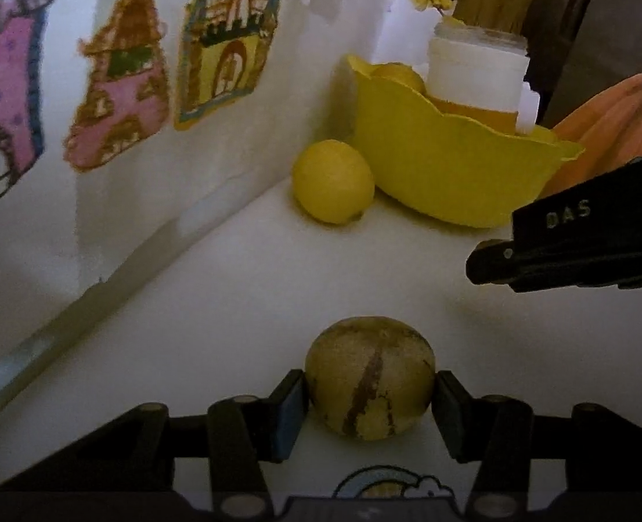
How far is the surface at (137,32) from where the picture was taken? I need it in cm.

11.6 centimeters

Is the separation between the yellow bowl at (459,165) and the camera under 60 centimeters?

Yep

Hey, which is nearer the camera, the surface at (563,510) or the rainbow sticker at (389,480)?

The surface at (563,510)

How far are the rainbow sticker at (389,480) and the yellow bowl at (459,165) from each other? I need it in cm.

21.8 centimeters

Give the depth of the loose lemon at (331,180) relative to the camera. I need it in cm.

27.5 centimeters

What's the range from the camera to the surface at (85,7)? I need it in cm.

9.2 centimeters

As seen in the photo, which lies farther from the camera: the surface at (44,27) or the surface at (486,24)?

The surface at (486,24)

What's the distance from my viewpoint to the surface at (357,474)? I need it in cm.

14.5 centimeters

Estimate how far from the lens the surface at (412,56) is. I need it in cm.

40.4 centimeters

